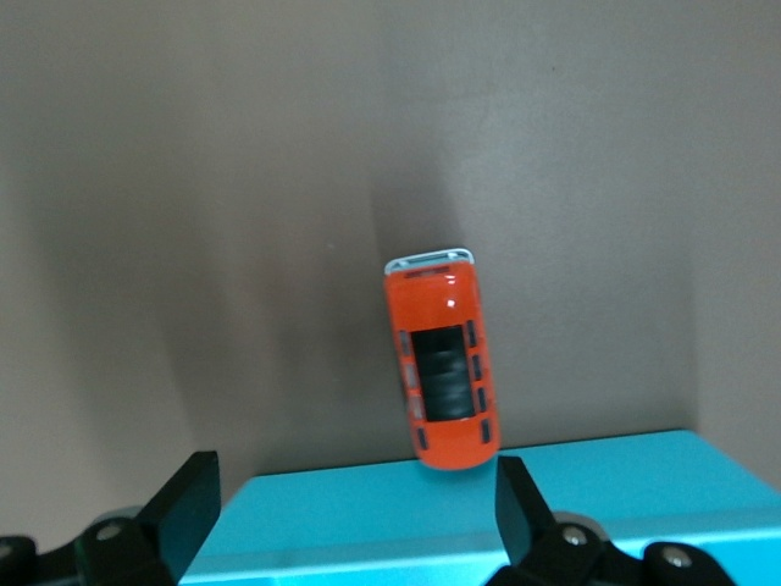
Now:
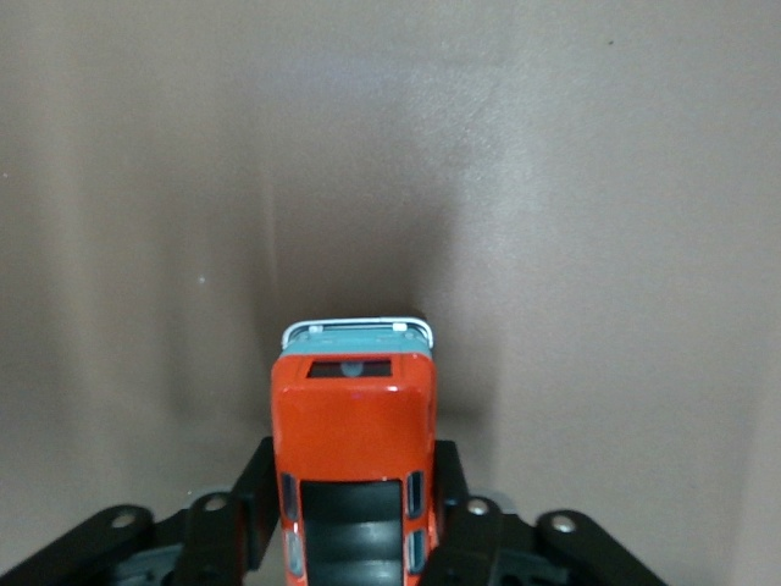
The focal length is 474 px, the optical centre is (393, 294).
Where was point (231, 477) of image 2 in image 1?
[359, 367]
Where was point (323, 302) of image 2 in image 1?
[403, 249]
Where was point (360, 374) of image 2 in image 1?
[432, 274]
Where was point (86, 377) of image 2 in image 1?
[269, 314]
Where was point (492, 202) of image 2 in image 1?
[496, 174]
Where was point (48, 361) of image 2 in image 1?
[247, 307]
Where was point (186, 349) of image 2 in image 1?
[325, 289]
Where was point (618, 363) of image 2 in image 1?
[592, 263]
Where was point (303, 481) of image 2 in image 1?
[410, 332]
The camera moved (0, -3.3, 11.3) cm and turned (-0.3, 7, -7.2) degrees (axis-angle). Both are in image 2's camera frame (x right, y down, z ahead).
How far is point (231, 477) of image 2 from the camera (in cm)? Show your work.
Match in image 1: (359, 367)
Lens distortion: small
Corrected for the turn = (359, 367) rotated by (0.3, -7, 7.2) degrees = (291, 357)
Shift in y = 357 − 477 = -120 px
Pixels from centre = 357 − 294 = 63 px
Depth = (focal length × move down − pixels from centre × move ahead) / shift = (474 × (-3.3) − 63 × 11.3) / (-120) = (-1564.2 − 711.9) / (-120) = -2276.1 / (-120) = 19.0 cm
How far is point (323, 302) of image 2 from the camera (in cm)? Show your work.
Match in image 1: (403, 249)
Lens distortion: small
Corrected for the turn = (403, 249) rotated by (0.3, -7, 7.2) degrees = (351, 244)
Shift in y = 244 − 302 = -58 px
Pixels from centre = 244 − 294 = -50 px
Depth = (focal length × move down − pixels from centre × move ahead) / shift = (474 × (-3.3) − (-50) × 11.3) / (-58) = (-1564.2 − (-565)) / (-58) = -999.2 / (-58) = 17.2 cm
